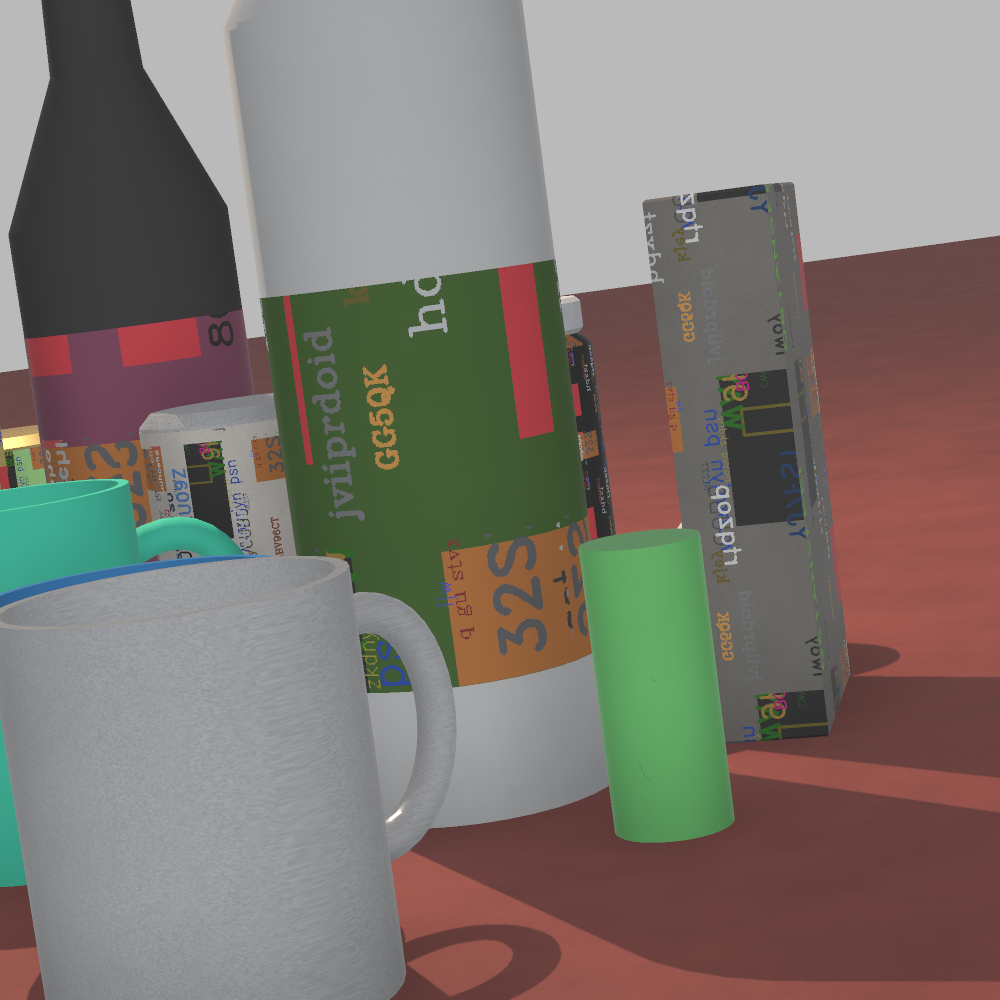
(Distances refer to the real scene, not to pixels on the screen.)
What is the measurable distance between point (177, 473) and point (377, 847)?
0.23 meters

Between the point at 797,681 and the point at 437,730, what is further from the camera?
the point at 797,681

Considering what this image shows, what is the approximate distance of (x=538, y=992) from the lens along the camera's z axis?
19.50 inches

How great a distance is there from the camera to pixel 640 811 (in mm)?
601

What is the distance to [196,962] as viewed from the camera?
476 mm

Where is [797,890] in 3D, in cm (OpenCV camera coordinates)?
(7.1, 9.4, 54.4)

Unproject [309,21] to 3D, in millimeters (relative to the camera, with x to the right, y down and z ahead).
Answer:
(-52, -131, 620)

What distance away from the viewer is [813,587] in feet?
2.27

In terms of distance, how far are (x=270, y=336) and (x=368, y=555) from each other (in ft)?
0.23

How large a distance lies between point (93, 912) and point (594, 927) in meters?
0.12

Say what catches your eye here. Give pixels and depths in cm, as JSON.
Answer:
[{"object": "cylinder", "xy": [657, 685], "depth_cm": 59.5}, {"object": "mug", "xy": [215, 781], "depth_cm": 47.3}]

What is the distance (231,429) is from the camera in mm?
696

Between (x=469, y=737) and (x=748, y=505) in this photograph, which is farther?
(x=748, y=505)

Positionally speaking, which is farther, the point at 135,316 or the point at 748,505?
the point at 135,316

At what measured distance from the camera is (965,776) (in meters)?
0.63

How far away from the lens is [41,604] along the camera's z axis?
52.7cm

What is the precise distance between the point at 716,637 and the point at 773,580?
0.03 metres

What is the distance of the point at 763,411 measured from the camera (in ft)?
2.24
